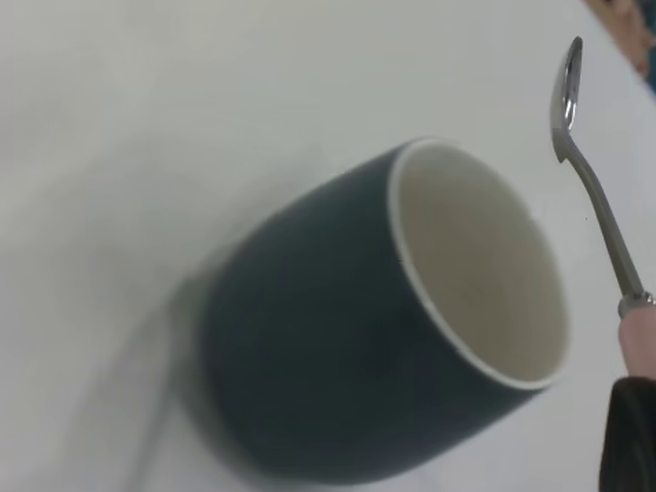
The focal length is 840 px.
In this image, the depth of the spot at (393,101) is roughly 17.6 inches.
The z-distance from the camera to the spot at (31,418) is 9.2 inches.
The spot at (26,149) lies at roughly 10.9 inches from the camera.
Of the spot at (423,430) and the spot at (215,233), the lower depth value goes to the spot at (423,430).
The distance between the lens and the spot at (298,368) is 9.3 inches.
